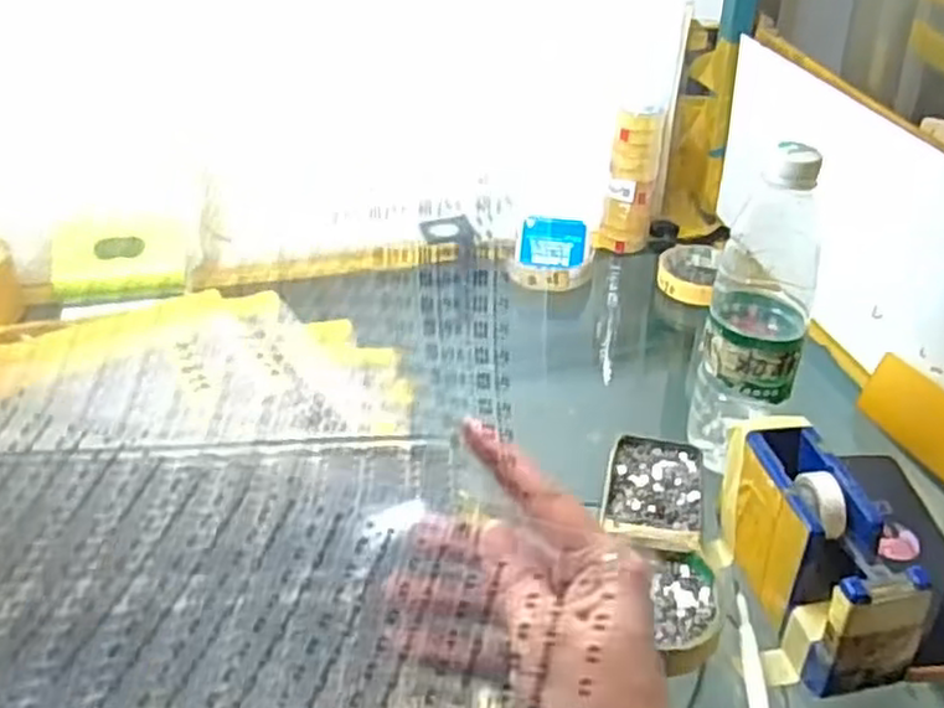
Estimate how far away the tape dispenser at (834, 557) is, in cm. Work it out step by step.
Endpoints: (768, 416), (873, 688)
Real span ~ 15.7 cm
Span in pixels = sqrt((873 - 768)**2 + (688 - 416)**2) = 292 px
Focal length ~ 860 px
Distance = focal length * real span / span in pixels = 860 * 15.7 / 292 = 46.2 cm
